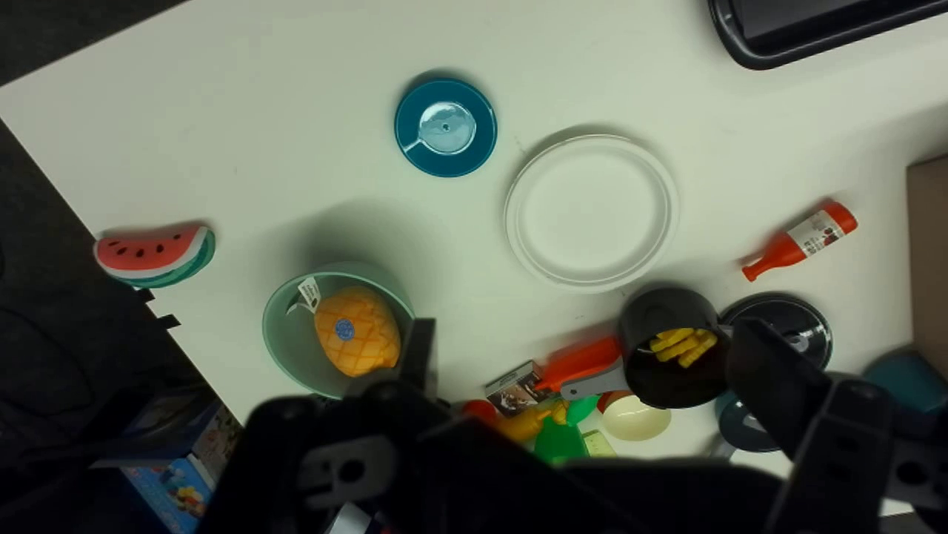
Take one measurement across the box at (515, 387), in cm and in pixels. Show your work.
Physical size ≈ 5.2 cm
Edges: (507, 373), (527, 408)
Apparent size = √((527 − 507)² + (408 − 373)²) = 40 px
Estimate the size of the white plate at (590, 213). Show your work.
Physical size ≈ 17.4 cm
Edges: (522, 170), (660, 256)
Apparent size = √((660 − 522)² + (256 − 170)²) = 163 px
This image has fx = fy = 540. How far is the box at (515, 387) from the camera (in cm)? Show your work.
Distance from the camera = focal length × physical size / apparent size = 540 × 5.2 / 40 = 70.2 cm
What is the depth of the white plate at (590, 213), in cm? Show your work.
Distance from the camera = focal length × physical size / apparent size = 540 × 17.4 / 163 = 57.6 cm
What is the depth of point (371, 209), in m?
0.579
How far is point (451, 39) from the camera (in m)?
0.488
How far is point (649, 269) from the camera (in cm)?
58.4
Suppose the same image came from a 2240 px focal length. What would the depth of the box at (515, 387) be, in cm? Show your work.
Distance from the camera = focal length × physical size / apparent size = 2240 × 5.2 / 40 = 291.2 cm
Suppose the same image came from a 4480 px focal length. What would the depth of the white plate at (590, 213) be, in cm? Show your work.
Distance from the camera = focal length × physical size / apparent size = 4480 × 17.4 / 163 = 478.2 cm
